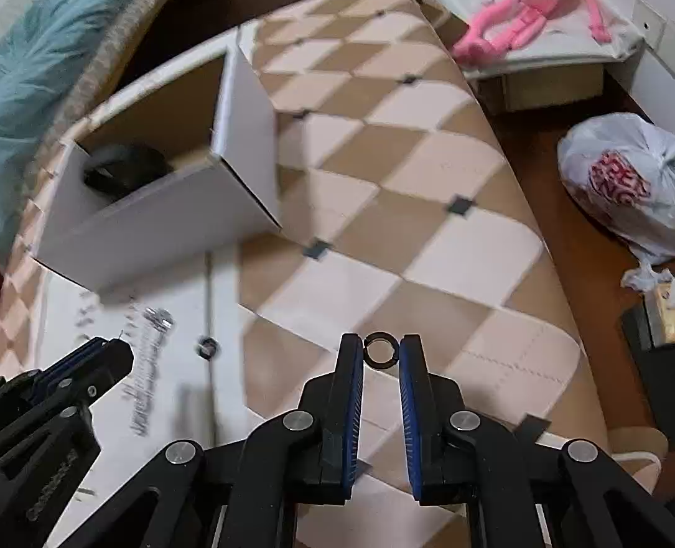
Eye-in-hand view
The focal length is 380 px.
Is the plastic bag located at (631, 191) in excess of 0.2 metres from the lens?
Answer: Yes
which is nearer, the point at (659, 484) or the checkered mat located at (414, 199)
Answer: checkered mat located at (414, 199)
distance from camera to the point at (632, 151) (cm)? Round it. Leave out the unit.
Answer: 43
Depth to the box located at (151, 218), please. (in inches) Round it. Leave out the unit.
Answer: 8
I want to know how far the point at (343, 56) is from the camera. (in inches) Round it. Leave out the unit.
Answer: 12
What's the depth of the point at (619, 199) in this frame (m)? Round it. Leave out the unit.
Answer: 0.45
